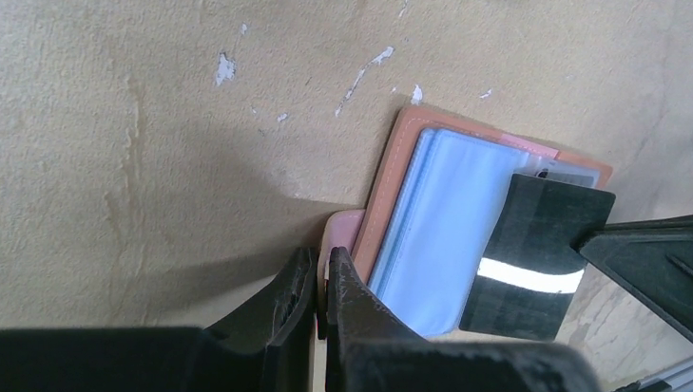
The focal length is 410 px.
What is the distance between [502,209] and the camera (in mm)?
187

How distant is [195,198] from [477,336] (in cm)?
17.6

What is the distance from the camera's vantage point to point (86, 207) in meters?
0.110

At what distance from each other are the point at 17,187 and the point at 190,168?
41mm

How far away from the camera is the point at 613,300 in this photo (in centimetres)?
32.1

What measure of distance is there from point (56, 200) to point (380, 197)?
10.2 cm

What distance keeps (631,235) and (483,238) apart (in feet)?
0.223

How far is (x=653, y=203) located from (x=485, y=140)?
206 millimetres

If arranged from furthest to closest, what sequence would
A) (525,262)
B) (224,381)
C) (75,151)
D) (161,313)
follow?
(525,262) → (161,313) → (75,151) → (224,381)

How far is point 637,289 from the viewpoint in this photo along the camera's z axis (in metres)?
0.190

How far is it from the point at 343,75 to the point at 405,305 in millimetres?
102

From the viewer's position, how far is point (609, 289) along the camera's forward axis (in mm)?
310

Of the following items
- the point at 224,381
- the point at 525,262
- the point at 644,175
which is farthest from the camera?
the point at 644,175

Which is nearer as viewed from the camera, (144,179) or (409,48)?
(144,179)

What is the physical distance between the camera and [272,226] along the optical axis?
0.464ft

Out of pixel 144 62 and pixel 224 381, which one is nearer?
pixel 224 381

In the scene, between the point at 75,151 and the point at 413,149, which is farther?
the point at 413,149

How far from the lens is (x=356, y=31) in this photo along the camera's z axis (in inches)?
5.13

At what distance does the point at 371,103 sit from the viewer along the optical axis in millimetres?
143

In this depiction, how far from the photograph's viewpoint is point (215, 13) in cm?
10.8

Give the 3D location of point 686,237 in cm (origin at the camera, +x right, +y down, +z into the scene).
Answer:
(15.1, 1.8, 17.9)

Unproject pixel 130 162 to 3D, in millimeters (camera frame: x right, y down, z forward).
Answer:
(-59, -9, 111)

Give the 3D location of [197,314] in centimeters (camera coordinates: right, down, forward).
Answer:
(-5.1, 4.0, 13.9)
